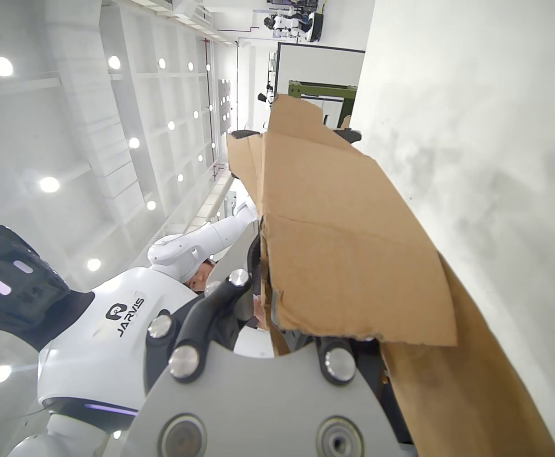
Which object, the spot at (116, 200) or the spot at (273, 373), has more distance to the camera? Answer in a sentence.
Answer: The spot at (116, 200), it's more distant.
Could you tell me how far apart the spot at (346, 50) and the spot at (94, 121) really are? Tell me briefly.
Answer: roughly 4.59 m
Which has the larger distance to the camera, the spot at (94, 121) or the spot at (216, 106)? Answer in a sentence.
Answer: The spot at (216, 106) lies farther out.
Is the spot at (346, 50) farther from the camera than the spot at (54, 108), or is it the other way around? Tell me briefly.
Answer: The spot at (54, 108), by depth.
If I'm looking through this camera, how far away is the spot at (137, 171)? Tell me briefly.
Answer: 5.06 m, roughly.
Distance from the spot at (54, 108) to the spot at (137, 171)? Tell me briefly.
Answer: Approximately 2.04 m.
